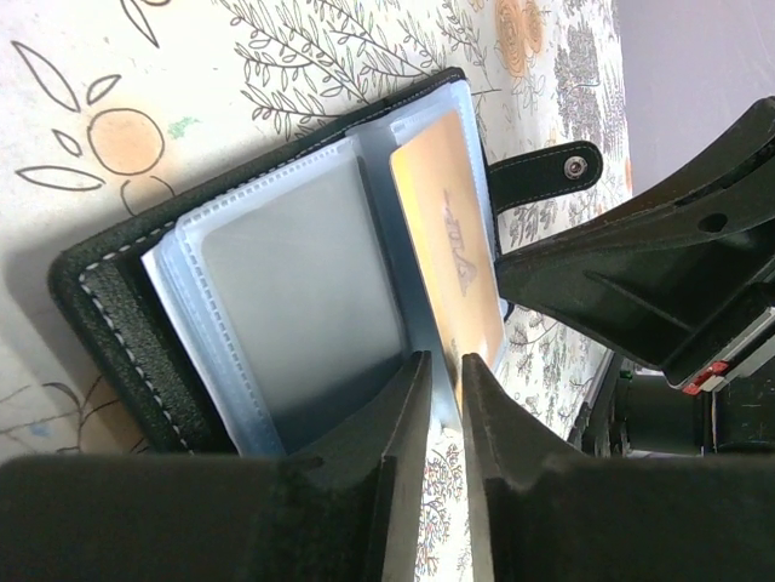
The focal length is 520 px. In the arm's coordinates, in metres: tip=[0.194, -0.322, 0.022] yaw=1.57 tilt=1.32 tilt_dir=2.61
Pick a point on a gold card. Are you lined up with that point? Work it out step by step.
Gold card: at (431, 170)
Spot straight below the gripper: (392, 361)
Error right in the image ≈ -0.008 m, ignoring height (the point only appears right of the landing spot because of the viewpoint)
Error up in the image ≈ 0.055 m
Image right, in the arm's axes = (cos(yaw), sin(yaw)) = (cos(1.57), sin(1.57)) = (0.001, 1.000)
Image up, in the arm's axes = (-sin(yaw), cos(yaw)) = (-1.000, 0.001)
Move = error right * image right + error up * image up = -0.008 * (0.001, 1.000) + 0.055 * (-1.000, 0.001) = (-0.055, -0.008) m
Goal = tip + move = (0.194, -0.322) + (-0.055, -0.008) = (0.139, -0.330) m
Distance to move = sqrt((-0.055)^2 + (-0.008)^2) = 0.056 m
Lined up (within 0.02 m)? 0.056 >= 0.02, so no
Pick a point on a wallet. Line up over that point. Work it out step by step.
Wallet: at (99, 285)
Spot straight below the gripper: (392, 361)
Error right in the image ≈ -0.091 m
Error up in the image ≈ 0.012 m
Image right, in the arm's axes = (cos(yaw), sin(yaw)) = (cos(1.57), sin(1.57)) = (0.001, 1.000)
Image up, in the arm's axes = (-sin(yaw), cos(yaw)) = (-1.000, 0.001)
Move = error right * image right + error up * image up = -0.091 * (0.001, 1.000) + 0.012 * (-1.000, 0.001) = (-0.012, -0.091) m
Goal = tip + move = (0.194, -0.322) + (-0.012, -0.091) = (0.182, -0.413) m
Distance to move = sqrt((-0.012)^2 + (-0.091)^2) = 0.092 m
Lined up before moving (within 0.02 m)? 0.092 >= 0.02, so no
